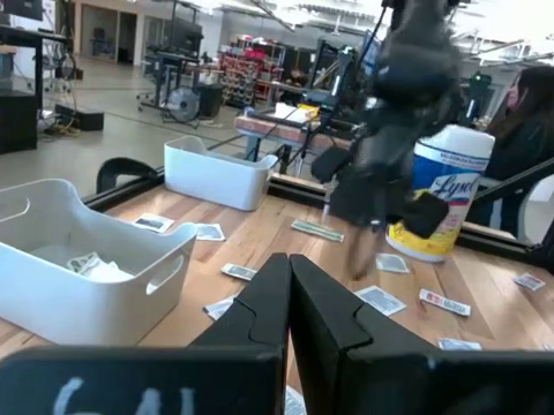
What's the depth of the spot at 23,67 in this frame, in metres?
3.343
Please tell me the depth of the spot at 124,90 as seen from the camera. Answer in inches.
188.5
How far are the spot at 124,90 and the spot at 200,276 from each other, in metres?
5.013
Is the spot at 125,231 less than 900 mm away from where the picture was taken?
Yep.
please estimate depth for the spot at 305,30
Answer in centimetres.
427.8
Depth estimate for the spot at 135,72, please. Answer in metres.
4.879
